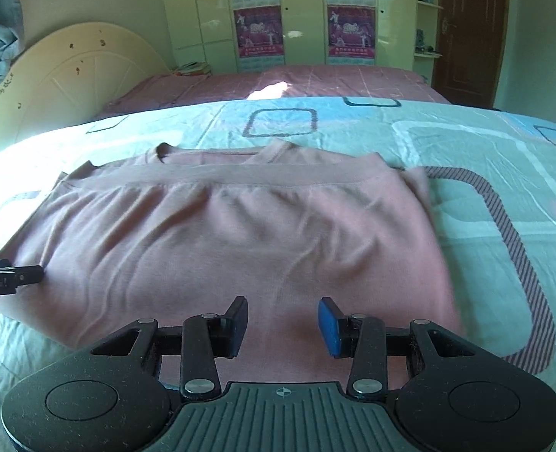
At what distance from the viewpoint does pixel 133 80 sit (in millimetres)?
1639

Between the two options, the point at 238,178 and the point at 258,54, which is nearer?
the point at 238,178

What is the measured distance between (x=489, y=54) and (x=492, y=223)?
320.9cm

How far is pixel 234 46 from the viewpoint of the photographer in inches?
81.54

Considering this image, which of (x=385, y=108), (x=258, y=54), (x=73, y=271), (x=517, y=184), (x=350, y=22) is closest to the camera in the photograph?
(x=73, y=271)

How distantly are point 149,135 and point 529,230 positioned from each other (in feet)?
1.836

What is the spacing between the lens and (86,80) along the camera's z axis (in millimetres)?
1206

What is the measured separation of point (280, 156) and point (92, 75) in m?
1.631

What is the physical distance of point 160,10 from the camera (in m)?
1.764

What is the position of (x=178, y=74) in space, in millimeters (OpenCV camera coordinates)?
(-806, -1227, 1983)

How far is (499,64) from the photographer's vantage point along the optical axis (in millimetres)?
2005

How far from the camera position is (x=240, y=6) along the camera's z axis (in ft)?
5.936

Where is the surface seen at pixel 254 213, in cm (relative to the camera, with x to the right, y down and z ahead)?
(-2.0, -1.1, 25.1)

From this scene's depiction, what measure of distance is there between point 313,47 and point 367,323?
8.003 ft

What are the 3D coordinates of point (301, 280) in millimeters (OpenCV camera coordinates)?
(17, 39, 204)

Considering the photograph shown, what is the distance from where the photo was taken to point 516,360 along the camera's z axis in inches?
5.29

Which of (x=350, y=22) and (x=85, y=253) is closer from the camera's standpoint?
(x=85, y=253)

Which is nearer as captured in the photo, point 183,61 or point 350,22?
point 350,22

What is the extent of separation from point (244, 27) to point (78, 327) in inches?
97.08

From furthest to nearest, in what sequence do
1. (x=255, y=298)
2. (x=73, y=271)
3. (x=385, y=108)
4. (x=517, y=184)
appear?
(x=385, y=108) > (x=517, y=184) > (x=73, y=271) > (x=255, y=298)

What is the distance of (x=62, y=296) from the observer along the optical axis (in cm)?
20.7

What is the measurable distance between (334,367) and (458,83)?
3.236 meters

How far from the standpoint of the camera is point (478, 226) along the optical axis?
22.9 centimetres
